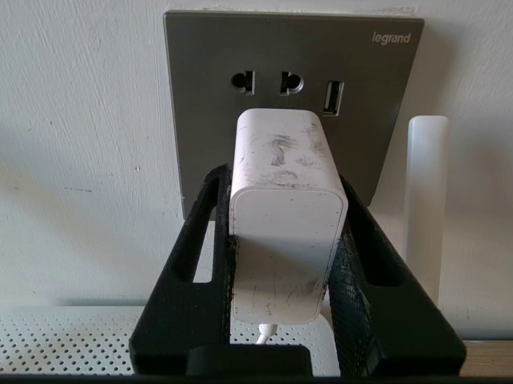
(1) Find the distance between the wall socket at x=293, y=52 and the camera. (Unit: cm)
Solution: Roughly 12.7 cm.
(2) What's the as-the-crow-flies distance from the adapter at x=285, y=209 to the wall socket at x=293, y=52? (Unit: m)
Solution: About 0.064 m apart.
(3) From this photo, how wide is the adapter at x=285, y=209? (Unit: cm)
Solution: It measures about 3.1 cm.
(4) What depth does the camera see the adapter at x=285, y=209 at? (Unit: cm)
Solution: Depth: 9.4 cm.
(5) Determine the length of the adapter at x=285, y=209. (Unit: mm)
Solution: Around 75 mm, longest side.
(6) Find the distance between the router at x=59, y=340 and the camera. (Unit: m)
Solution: About 0.193 m from the camera.
